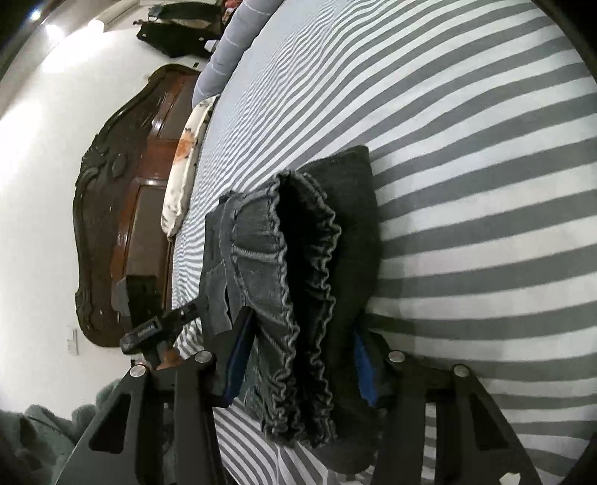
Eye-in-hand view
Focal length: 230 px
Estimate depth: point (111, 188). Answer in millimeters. The depth is 1032 mm.
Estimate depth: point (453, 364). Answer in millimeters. The depth is 63 mm.
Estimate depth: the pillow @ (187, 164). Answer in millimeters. The depth is 767 mm.
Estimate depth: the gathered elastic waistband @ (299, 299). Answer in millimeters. The depth is 96 mm.
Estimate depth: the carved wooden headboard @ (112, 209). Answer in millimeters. The depth is 1023 mm.
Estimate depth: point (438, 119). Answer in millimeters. The depth is 75 mm.
